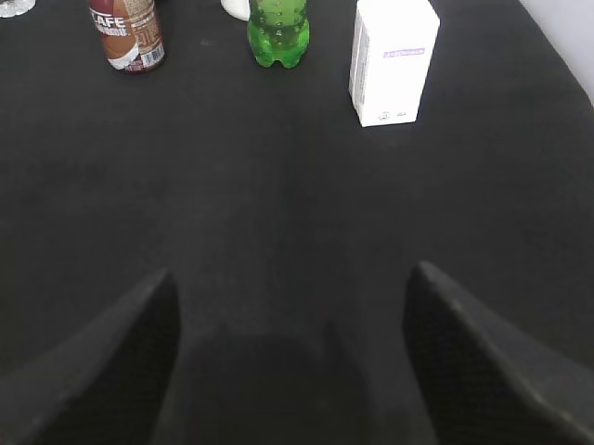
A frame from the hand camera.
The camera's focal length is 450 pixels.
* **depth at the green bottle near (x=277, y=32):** 41.0 cm
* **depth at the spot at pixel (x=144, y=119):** 38.8 cm
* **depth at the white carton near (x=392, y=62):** 33.9 cm
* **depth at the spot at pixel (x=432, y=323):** 9.8 cm
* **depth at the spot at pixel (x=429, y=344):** 9.9 cm
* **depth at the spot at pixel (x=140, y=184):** 34.6 cm
